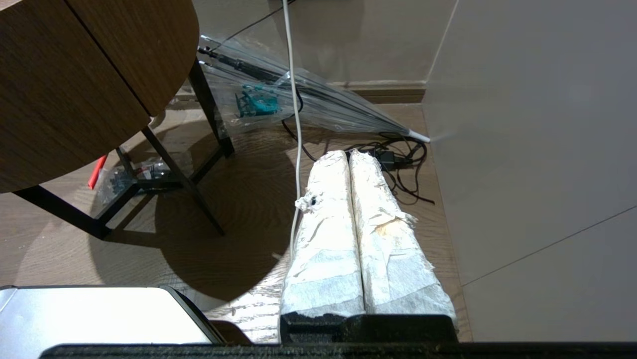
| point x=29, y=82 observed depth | 25.6 cm |
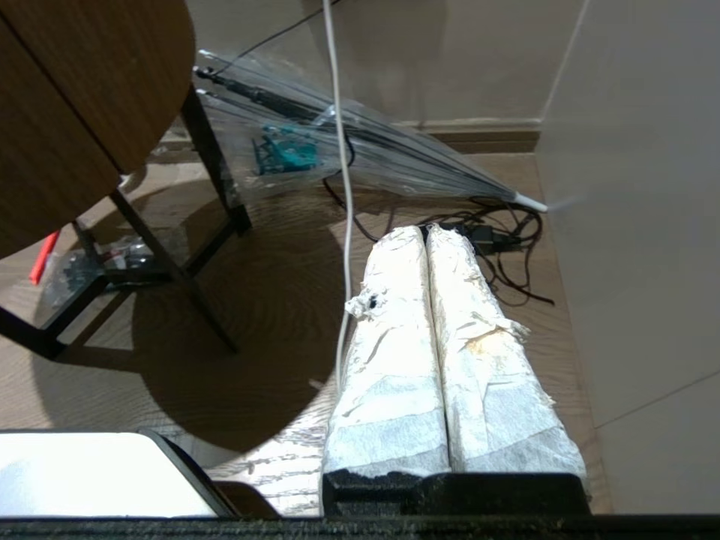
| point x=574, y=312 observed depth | 76.3 cm |
